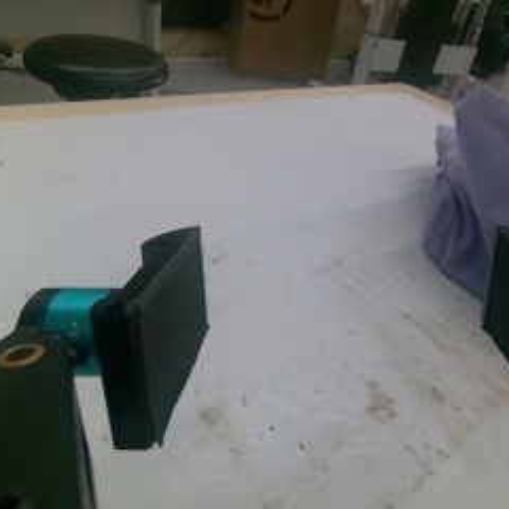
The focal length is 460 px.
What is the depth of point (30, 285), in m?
0.222
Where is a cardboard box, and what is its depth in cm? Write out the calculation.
Position in the image: (281, 28)
Opposite edges: (230, 40), (331, 40)
Size in the image = 331 - 230 = 101 px
True size ~ 55.6 cm
Depth = focal length * true size / size in the image = 460 * 55.6 / 101 = 253.2 cm
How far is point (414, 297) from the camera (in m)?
0.275
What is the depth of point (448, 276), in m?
0.299
